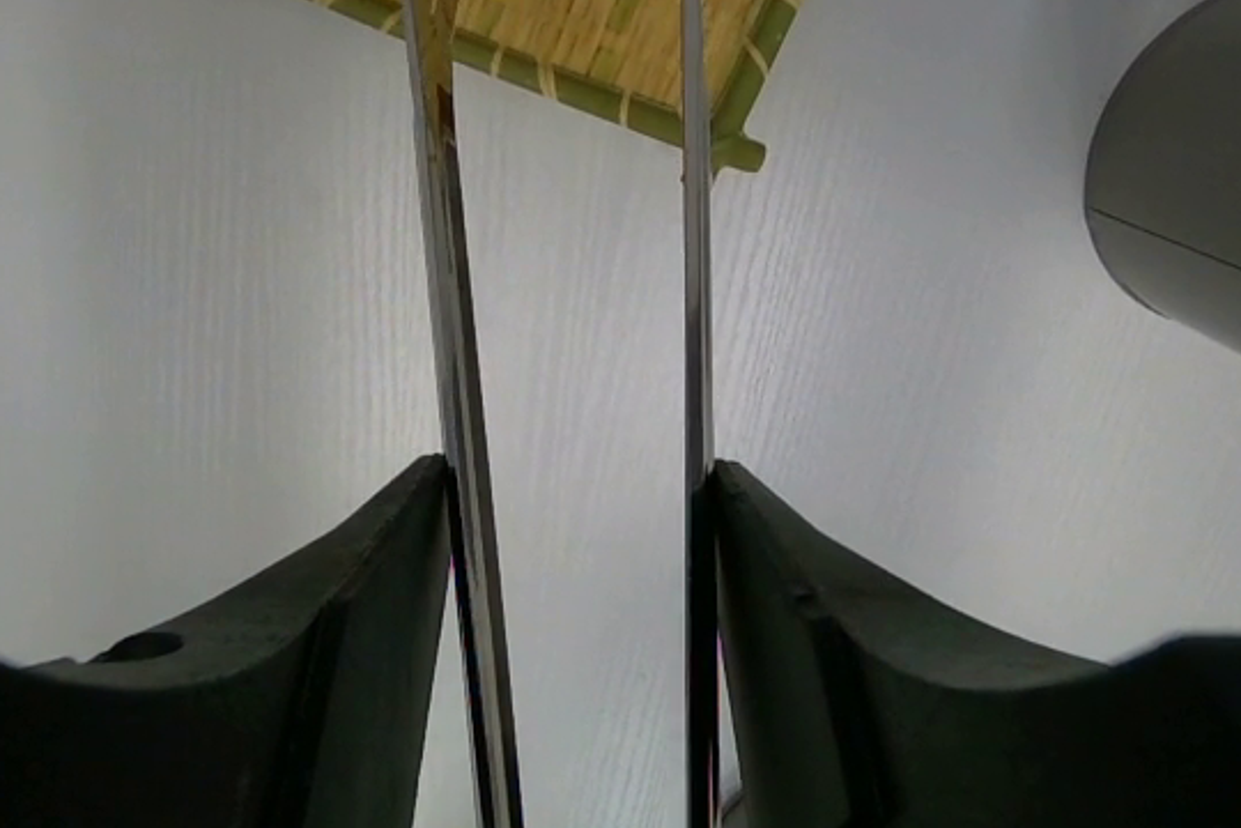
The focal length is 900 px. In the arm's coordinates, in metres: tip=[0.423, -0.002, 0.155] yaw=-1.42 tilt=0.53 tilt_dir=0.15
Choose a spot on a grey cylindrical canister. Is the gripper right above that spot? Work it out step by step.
Grey cylindrical canister: at (1207, 159)
Going straight down, the gripper lands at: (588, 281)
Gap right in the picture ~ 0.154 m
Gap up in the picture ~ 0.045 m
Picture right, in the arm's axes = (cos(yaw), sin(yaw)) = (cos(-1.42), sin(-1.42)) = (0.150, -0.989)
Picture up, in the arm's axes = (-sin(yaw), cos(yaw)) = (0.989, 0.150)
Move = gap right * picture right + gap up * picture up = 0.154 * (0.150, -0.989) + 0.045 * (0.989, 0.150) = (0.068, -0.146) m
New position = tip + move = (0.423, -0.002) + (0.068, -0.146) = (0.491, -0.148) m
Distance to move = sqrt(0.068**2 + (-0.146)**2) = 0.161 m
Lined up (within 0.02 m)? 0.161 >= 0.02, so no
